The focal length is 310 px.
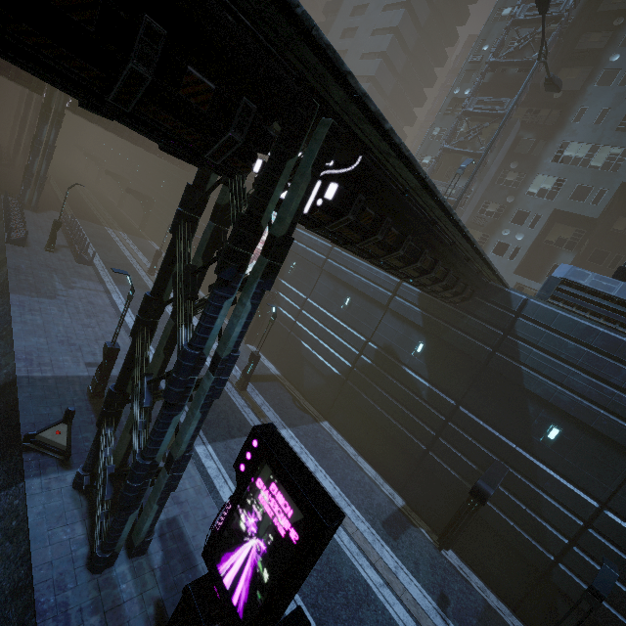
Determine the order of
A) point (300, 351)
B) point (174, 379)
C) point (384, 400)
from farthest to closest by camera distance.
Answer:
point (300, 351)
point (384, 400)
point (174, 379)

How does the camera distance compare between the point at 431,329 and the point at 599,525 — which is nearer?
the point at 599,525

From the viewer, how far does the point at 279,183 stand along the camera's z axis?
597cm

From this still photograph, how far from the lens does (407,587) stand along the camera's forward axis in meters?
11.9

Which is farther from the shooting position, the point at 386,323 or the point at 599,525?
the point at 386,323

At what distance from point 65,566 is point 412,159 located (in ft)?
40.8

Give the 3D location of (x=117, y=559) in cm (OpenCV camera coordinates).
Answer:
(-526, 665, 843)

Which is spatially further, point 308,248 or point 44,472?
point 308,248

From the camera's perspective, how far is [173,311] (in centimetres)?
894

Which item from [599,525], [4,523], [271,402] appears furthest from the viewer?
[271,402]

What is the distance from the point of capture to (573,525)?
1221 cm

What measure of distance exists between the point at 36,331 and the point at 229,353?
13919mm

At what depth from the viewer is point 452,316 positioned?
16.2 meters

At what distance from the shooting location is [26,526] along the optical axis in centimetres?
827

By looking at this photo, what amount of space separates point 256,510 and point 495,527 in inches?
520

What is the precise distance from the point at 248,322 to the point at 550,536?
1509 cm

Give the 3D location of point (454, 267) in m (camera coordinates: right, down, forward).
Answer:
(5.49, -1.77, 12.16)

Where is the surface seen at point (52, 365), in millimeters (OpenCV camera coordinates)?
(-11360, 2281, 13641)

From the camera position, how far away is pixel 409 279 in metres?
11.6

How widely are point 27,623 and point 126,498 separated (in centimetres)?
311

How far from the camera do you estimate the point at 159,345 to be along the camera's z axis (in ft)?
30.0

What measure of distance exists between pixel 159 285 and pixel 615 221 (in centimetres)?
3602

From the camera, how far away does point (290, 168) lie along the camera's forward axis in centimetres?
597
